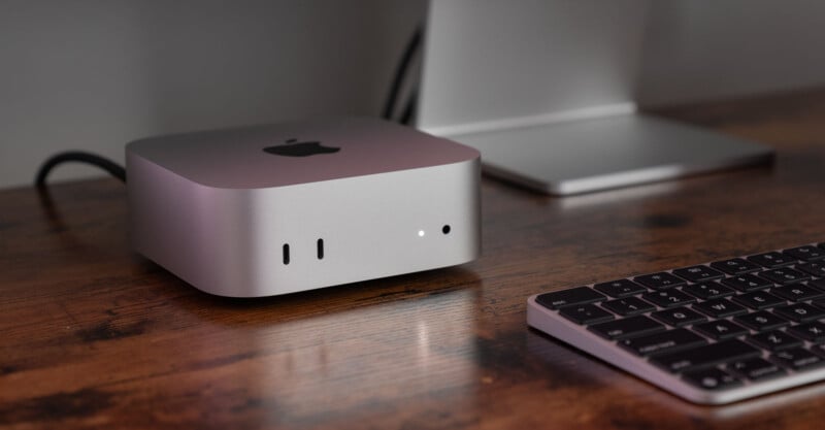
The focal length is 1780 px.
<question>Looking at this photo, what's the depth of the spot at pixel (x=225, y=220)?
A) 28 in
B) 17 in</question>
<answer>A)</answer>
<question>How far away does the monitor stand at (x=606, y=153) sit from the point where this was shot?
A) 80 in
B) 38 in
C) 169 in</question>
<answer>B)</answer>
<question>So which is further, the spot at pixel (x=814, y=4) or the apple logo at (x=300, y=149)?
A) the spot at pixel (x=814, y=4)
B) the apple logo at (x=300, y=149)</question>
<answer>A)</answer>
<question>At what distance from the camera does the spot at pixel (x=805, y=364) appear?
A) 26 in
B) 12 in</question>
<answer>A)</answer>
